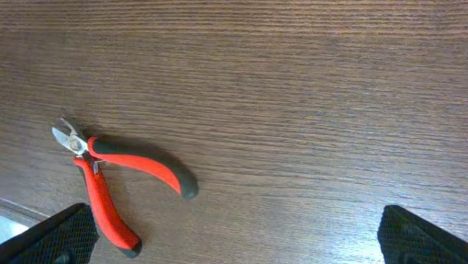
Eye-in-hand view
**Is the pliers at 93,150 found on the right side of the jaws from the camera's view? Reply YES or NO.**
NO

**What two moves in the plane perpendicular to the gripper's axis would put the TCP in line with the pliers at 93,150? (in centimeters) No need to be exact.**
10 to the left, then 4 down

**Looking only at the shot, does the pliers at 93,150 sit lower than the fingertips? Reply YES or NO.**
NO

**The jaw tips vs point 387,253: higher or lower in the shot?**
higher

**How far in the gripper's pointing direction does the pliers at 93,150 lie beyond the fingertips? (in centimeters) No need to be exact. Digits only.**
10

